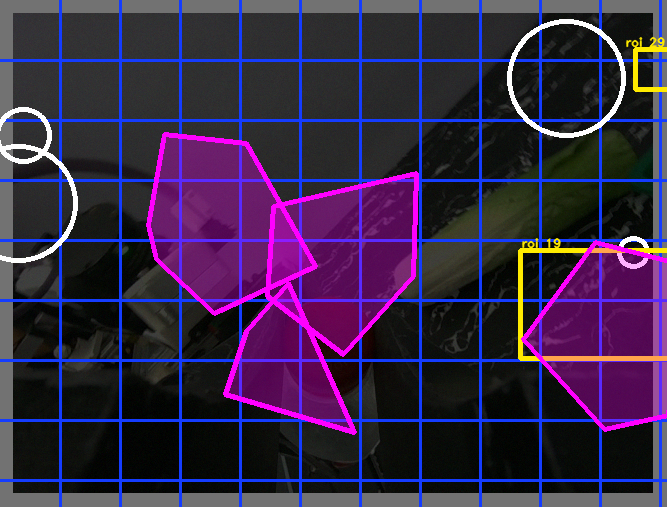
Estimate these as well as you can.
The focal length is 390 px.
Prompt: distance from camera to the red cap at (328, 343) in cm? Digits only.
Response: 12.4

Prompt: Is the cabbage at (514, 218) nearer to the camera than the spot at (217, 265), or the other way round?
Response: spot at (217, 265)

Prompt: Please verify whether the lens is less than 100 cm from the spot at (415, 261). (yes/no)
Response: yes

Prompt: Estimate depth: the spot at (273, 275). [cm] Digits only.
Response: 25.5

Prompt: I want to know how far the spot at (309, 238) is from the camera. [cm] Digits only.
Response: 84.3

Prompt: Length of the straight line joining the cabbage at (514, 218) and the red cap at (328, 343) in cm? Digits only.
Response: 37.6

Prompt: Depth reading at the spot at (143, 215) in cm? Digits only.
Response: 71.8

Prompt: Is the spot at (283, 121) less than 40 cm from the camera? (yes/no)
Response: no

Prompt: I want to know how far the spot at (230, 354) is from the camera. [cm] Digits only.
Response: 9.0

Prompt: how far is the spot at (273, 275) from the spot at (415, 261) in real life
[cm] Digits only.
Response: 28.4

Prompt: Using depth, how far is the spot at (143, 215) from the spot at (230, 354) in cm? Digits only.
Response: 71.7

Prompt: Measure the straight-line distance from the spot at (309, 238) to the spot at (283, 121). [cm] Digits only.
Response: 25.1

